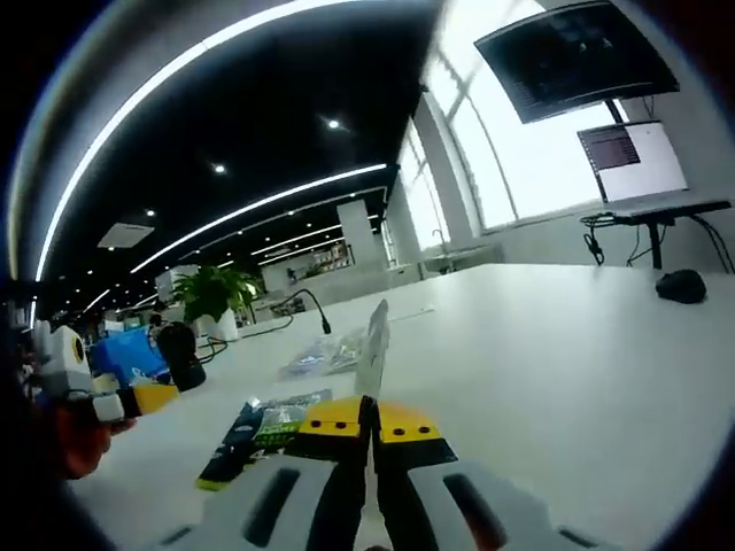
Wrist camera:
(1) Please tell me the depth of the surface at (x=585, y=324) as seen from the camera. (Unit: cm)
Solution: Its depth is about 22.8 cm.
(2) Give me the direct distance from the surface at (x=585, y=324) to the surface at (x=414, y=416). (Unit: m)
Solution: Best guess: 0.286 m.
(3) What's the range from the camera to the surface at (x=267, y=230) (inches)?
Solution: It's 186.0 in away.
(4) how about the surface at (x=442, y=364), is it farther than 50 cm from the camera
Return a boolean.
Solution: false
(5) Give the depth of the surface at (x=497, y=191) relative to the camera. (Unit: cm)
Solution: Depth: 168.2 cm.
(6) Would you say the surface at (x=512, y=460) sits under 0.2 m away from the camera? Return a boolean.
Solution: true
